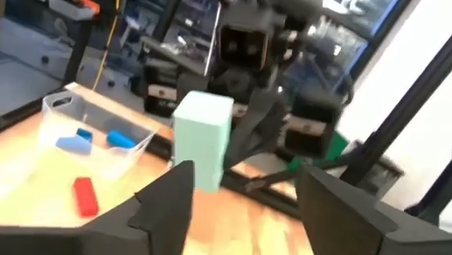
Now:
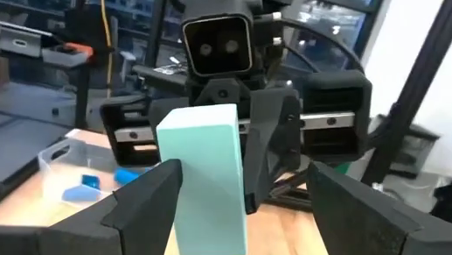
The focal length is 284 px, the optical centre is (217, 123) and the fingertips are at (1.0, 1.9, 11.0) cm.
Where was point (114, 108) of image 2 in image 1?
[154, 69]
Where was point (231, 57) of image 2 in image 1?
[249, 57]
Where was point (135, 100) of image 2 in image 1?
[169, 67]
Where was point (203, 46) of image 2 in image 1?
[231, 42]
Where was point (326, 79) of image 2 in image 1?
[313, 98]
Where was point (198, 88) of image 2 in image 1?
[217, 73]
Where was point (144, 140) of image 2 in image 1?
[168, 99]
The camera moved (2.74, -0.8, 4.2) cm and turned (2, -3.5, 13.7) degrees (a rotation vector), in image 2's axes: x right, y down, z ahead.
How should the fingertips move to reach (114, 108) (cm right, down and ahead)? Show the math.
Same point in image 1: (154, 69)
Lens distortion: small
Without the rotation = (154, 69) rotated by (-2, 3.5, -13.7) degrees = (163, 94)
Disparity in x = 163 − 114 = 49 px
Pixels from centre = 163 − 217 = -54 px
Depth = (focal length × move right − pixels from centre × move ahead) ÷ disparity = (284 × 2.74 − (-54) × 4.2) ÷ 49 = (778.16 − (-226.8)) ÷ 49 = 1004.96 ÷ 49 = 20.5 cm
Right of the camera = (x − centre x) × depth ÷ focal length = (114 − 217) × 20.5 ÷ 284 = -7.4 cm
Down from the camera = (y − centre y) × depth ÷ focal length = (108 − 123) × 20.5 ÷ 284 = -1.1 cm
Offset = (right, down, depth) − fingertips = (-7.4, -1.1, 20.5) − (1.0, 1.9, 11.0) = (-8.4, -3.0, 9.5) cm
Would closing now pinch that exact spot? no
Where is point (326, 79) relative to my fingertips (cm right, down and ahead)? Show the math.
Same point in image 1: (313, 98)
Lens distortion: small
Without the rotation = (313, 98) rotated by (-2, 3.5, -13.7) degrees = (324, 83)
Disparity in y = 83 − 79 = 4 px, too small to triangulate
Depth ≈ 19.0 cm
Right of the camera = (x − centre x) × depth ÷ focal length = (326 − 217) × 19.0 ÷ 284 = 7.3 cm
Down from the camera = (y − centre y) × depth ÷ focal length = (79 − 123) × 19.0 ÷ 284 = -2.9 cm
Offset = (right, down, depth) − fingertips = (7.3, -2.9, 19.0) − (1.0, 1.9, 11.0) = (6.3, -4.8, 8.0) cm
Would closing now pinch that exact spot? no
